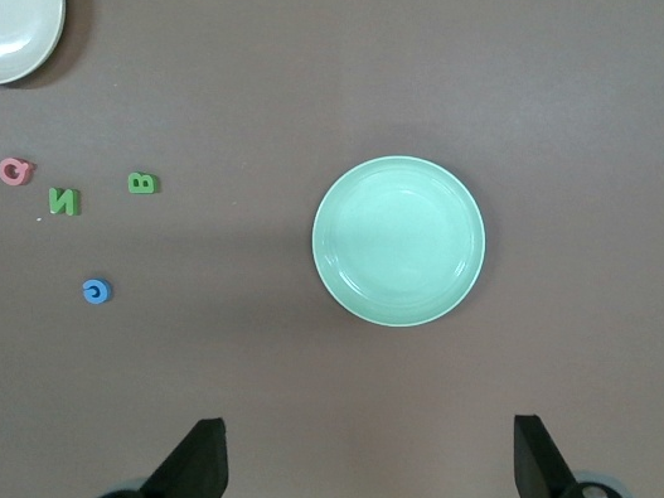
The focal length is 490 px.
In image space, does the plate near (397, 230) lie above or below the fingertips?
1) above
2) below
1) above
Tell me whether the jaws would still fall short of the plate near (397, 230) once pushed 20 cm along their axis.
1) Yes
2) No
1) Yes
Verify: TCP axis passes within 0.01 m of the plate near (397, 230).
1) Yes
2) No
2) No
